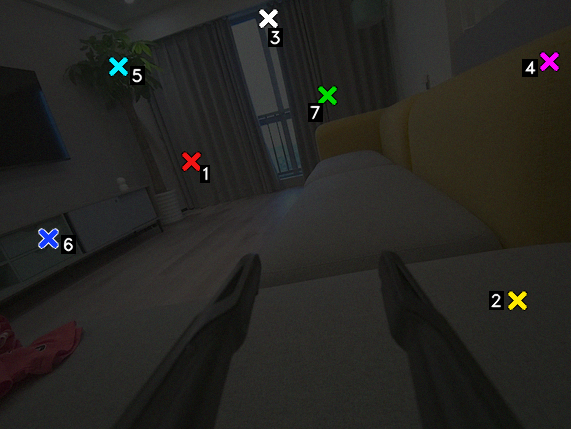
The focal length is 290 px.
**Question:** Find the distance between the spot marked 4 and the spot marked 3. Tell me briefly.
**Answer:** Estimated: 3.74m.

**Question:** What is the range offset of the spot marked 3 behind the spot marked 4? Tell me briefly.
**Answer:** Looks like 3.10m.

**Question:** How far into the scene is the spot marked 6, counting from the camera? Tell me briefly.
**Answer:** Roughly 2.05m from the viewpoint.

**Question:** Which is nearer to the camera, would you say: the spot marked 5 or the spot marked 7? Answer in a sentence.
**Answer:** That would be the spot marked 5.

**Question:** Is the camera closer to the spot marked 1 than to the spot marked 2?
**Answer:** No.

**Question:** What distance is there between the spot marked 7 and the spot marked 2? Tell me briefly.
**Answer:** About 3.55m.

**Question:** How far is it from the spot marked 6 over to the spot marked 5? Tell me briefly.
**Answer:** Close to 1.81m.

